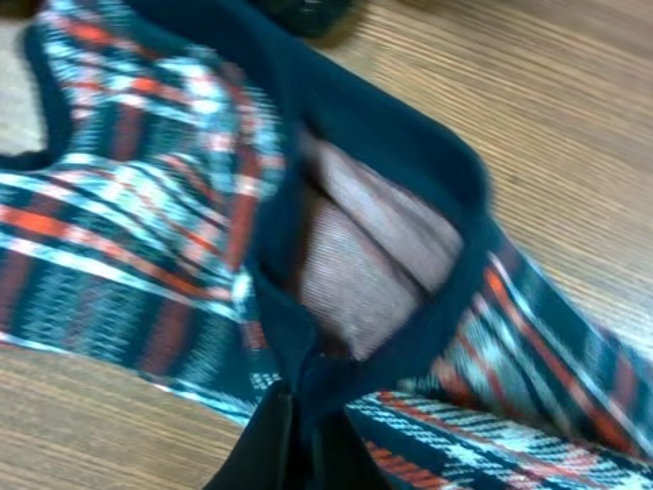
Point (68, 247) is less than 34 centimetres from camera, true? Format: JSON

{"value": true}

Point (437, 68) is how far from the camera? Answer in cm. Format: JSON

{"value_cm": 17.9}

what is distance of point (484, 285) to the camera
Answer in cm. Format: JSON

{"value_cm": 17.9}

